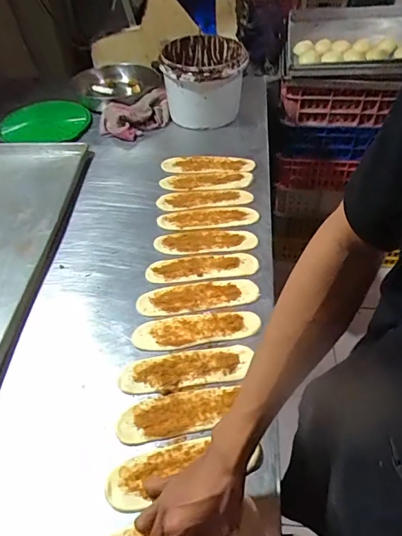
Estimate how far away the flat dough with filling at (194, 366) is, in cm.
66.2
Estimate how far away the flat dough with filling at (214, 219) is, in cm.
90.2
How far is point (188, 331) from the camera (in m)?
0.707
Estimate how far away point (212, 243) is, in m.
0.848
